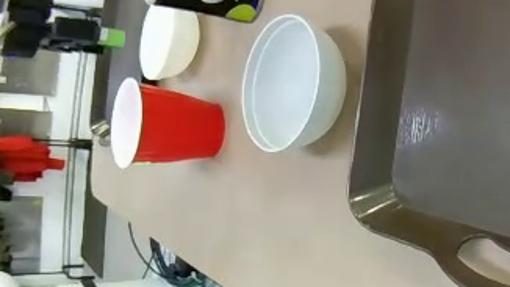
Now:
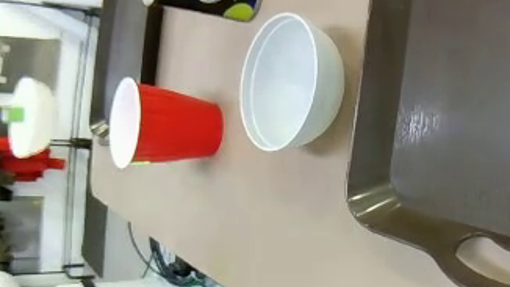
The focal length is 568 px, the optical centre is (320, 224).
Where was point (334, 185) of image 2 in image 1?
[335, 186]
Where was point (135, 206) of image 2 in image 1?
[135, 206]
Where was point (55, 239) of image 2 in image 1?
[54, 239]
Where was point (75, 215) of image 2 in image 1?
[75, 215]
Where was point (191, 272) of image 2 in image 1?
[192, 272]
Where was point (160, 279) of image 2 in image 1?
[160, 280]
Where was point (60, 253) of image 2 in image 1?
[59, 253]
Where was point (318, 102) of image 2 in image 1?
[320, 103]
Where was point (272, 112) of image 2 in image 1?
[274, 113]
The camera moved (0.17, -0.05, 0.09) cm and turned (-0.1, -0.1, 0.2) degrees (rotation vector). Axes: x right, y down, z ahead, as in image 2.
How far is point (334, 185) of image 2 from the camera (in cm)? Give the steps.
In image 1: (335, 186)
Lens distortion: small
Without the rotation = (335, 186) rotated by (0.1, 0.1, -0.2) degrees = (336, 185)
Shift in x = 336 - 334 = 2 px, too small to triangulate
Depth by eye ≈ 46.7 cm
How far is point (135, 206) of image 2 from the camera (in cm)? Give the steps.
In image 1: (135, 206)
Lens distortion: too large to triangulate
Depth by eye ≈ 86.0 cm
